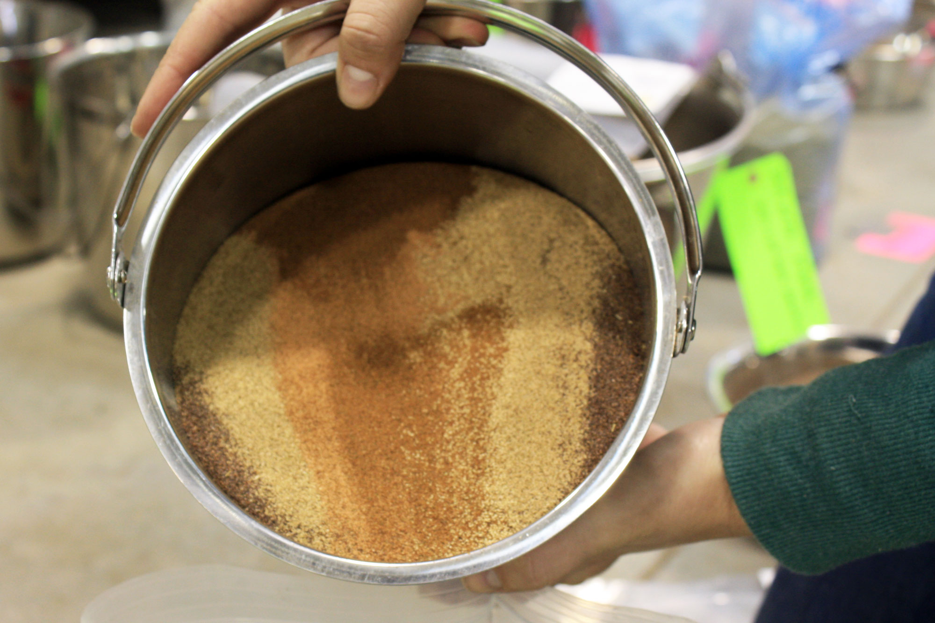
> What depth does the camera see the neon green tag at <769, 251> at?
The camera is 0.702m from the neon green tag at <769, 251>.
> Based on this photo, what's the distance between the neon green tag at <769, 251> and pixel <611, 404>?
Approximately 0.304m.
> Along the viewing direction, how far away is pixel <290, 328>?
0.469m.
> Pick the nearer of pixel <611, 404> and pixel <817, 193>.
Pixel <611, 404> sits closer.
